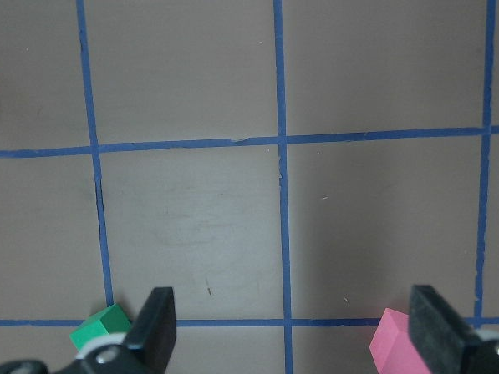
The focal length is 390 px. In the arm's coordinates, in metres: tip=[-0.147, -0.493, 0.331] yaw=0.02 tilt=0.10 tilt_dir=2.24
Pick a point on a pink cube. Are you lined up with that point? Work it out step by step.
Pink cube: pixel (399, 361)
Going straight down, the gripper lands at: (294, 196)
Offset right in the image ≈ 0.118 m
Offset up in the image ≈ -0.183 m
Image right, in the arm's axes = (cos(yaw), sin(yaw)) = (cos(0.02), sin(0.02)) = (1.000, 0.020)
Image up, in the arm's axes = (-sin(yaw), cos(yaw)) = (-0.020, 1.000)
Move = offset right · image right + offset up · image up = 0.118 · (1.000, 0.020) + (-0.183) · (-0.020, 1.000) = (0.122, -0.181) m
Goal = tip + move = (-0.147, -0.493) + (0.122, -0.181) = (-0.025, -0.674) m
Distance to move = √(0.122² + (-0.181)²) = 0.218 m
Lined up (within 0.02 m)? 0.218 ≥ 0.02, so no
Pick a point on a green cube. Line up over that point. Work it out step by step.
Green cube: pixel (110, 320)
Going straight down, the gripper lands at: (294, 196)
Offset right in the image ≈ -0.236 m
Offset up in the image ≈ -0.158 m
Image right, in the arm's axes = (cos(yaw), sin(yaw)) = (cos(0.02), sin(0.02)) = (1.000, 0.020)
Image up, in the arm's axes = (-sin(yaw), cos(yaw)) = (-0.020, 1.000)
Move = offset right · image right + offset up · image up = -0.236 · (1.000, 0.020) + (-0.158) · (-0.020, 1.000) = (-0.233, -0.163) m
Goal = tip + move = (-0.147, -0.493) + (-0.233, -0.163) = (-0.380, -0.656) m
Distance to move = √((-0.233)² + (-0.163)²) = 0.284 m
Lined up before moving (within 0.02 m)? 0.284 ≥ 0.02, so no
